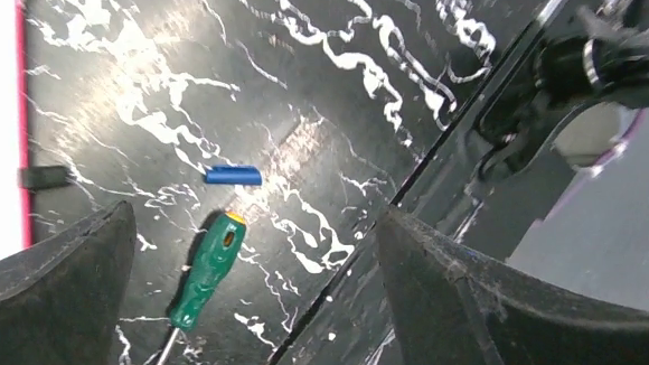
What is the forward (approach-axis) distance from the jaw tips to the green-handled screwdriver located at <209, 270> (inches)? 2.8 in.
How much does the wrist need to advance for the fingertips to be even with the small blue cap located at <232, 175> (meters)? 0.137 m.
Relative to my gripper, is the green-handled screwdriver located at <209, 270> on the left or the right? Left.
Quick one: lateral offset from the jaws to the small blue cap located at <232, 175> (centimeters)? Left: 1.9 cm.
